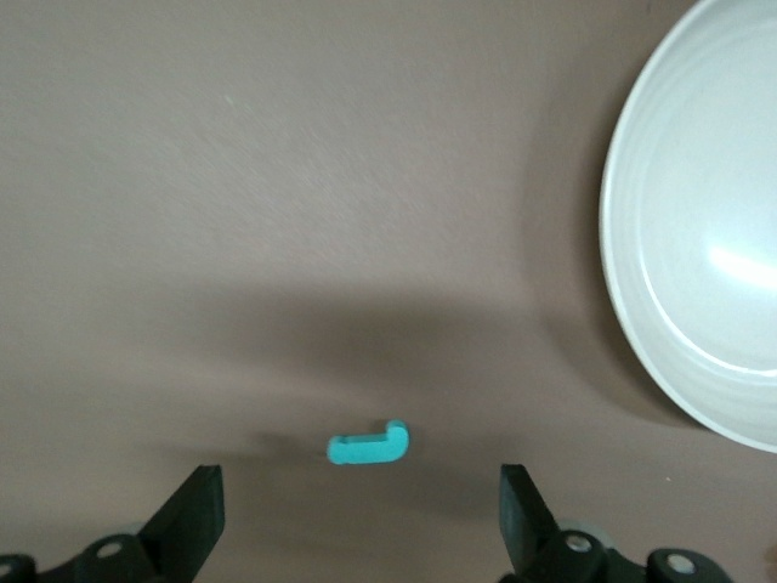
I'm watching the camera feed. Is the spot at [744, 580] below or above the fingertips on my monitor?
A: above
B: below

B

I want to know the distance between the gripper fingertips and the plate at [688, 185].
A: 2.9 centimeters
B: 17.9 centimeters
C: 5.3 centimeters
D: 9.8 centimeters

B

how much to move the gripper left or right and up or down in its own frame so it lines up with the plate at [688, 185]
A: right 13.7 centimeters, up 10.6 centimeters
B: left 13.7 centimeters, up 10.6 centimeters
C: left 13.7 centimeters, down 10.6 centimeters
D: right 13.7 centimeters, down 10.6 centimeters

A

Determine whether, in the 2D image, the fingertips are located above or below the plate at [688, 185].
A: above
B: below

B

